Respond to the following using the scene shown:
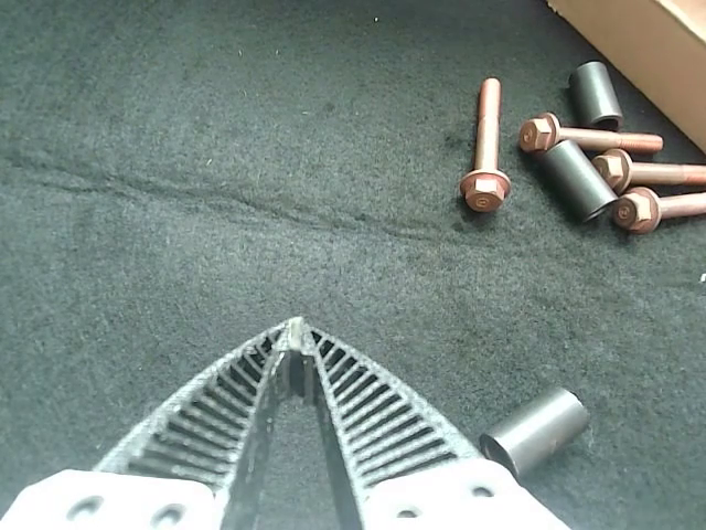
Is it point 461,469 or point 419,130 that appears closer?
point 461,469

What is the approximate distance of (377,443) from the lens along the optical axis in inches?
3.52

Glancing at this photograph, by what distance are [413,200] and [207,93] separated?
0.333 feet

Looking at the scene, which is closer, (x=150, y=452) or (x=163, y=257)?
(x=150, y=452)

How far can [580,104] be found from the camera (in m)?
0.241

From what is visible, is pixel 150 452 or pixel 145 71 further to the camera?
pixel 145 71

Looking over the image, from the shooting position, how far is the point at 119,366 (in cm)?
16.6

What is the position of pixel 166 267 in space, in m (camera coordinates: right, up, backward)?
(-0.065, -0.003, -0.183)

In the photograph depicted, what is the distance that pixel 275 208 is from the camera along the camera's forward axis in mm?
201

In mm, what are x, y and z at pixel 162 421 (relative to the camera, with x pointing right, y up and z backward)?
(-32, -29, -89)

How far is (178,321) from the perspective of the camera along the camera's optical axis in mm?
175

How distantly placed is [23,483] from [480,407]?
14.8 centimetres

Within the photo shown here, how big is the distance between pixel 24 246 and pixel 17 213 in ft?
0.047

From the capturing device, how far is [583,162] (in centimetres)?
21.3

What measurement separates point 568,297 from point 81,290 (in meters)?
0.185

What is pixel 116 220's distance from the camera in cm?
18.8

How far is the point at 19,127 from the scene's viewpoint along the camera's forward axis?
0.196 meters

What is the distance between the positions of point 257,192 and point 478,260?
0.094 m

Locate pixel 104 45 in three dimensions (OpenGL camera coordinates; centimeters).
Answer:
(-10.5, 9.4, -22.1)

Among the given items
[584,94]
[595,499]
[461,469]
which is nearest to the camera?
[461,469]

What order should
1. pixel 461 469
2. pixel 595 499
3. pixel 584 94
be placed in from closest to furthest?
pixel 461 469
pixel 595 499
pixel 584 94

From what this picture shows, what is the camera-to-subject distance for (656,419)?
18.8cm

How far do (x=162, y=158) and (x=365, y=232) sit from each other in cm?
8.7
